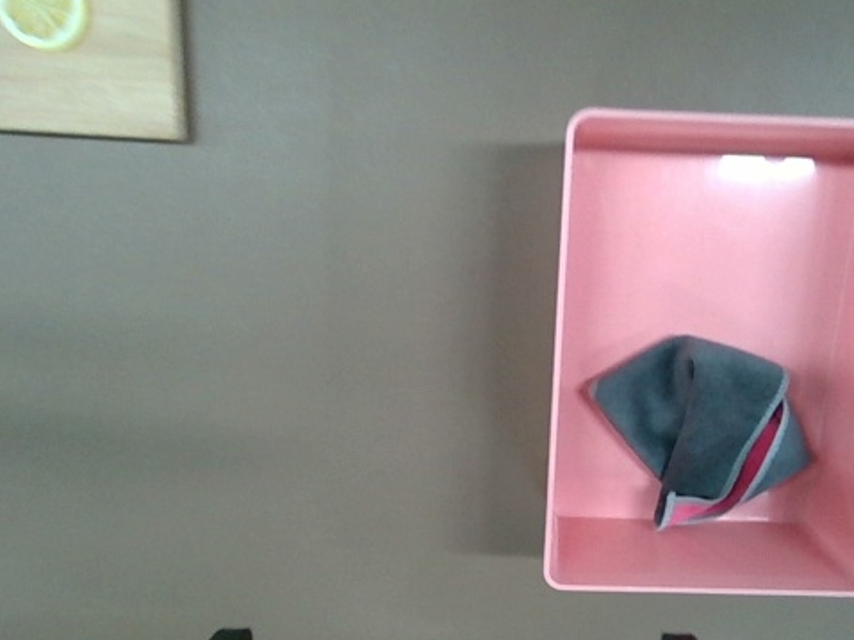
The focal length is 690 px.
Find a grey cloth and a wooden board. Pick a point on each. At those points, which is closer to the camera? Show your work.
Grey cloth: at (692, 403), depth ~ 53.3 cm
Wooden board: at (114, 84), depth ~ 48.1 cm
Depths: 48.1 < 53.3
Answer: wooden board
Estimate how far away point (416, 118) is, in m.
0.502
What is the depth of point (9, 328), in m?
0.541
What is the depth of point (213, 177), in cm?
51.2
